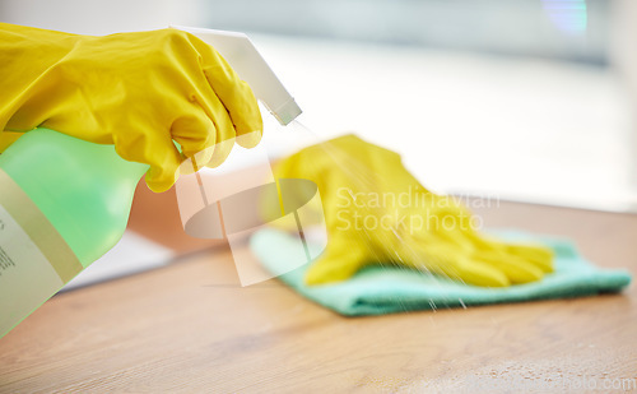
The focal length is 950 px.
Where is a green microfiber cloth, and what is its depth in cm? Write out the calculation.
Pixel: (433, 287)
Edge pixels: (263, 264), (629, 282)
Size in pixels = √((629 - 263)² + (282 - 264)²) = 366 px
True size ≈ 23.4 cm
Distance = focal length · true size / size in pixels = 950 · 23.4 / 366 = 60.7 cm
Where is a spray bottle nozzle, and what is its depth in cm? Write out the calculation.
Pixel: (251, 70)
Edge pixels: (175, 26), (296, 116)
Size in pixels = √((296 - 175)² + (116 - 26)²) = 151 px
True size ≈ 8.0 cm
Distance = focal length · true size / size in pixels = 950 · 8.0 / 151 = 50.3 cm
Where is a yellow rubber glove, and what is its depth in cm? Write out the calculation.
Pixel: (400, 222)
Edge pixels: (275, 168), (538, 278)
Size in pixels = √((538 - 275)² + (278 - 168)²) = 285 px
True size ≈ 19.4 cm
Distance = focal length · true size / size in pixels = 950 · 19.4 / 285 = 64.7 cm
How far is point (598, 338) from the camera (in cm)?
54.5
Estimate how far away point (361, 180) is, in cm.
67.8
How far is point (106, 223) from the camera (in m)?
0.470
